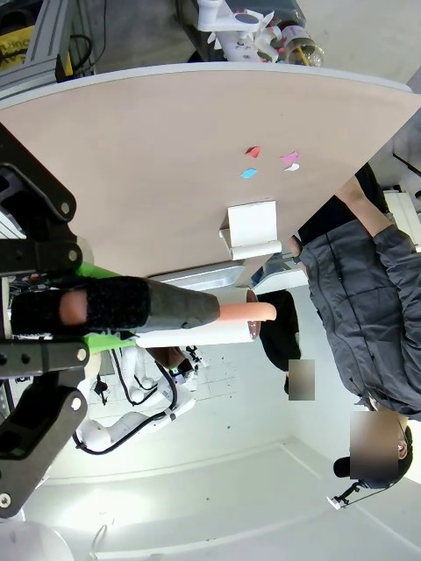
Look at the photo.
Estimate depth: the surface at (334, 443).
~3.02 m
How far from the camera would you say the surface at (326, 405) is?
~3.24 m
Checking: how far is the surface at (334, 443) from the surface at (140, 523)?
~2.23 m
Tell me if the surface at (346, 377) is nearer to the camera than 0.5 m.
no
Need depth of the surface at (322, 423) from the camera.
~3.30 m
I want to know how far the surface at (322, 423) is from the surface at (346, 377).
~2.94 m
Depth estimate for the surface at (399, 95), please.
~0.30 m
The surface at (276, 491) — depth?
~2.58 m
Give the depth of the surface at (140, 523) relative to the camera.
~2.34 m
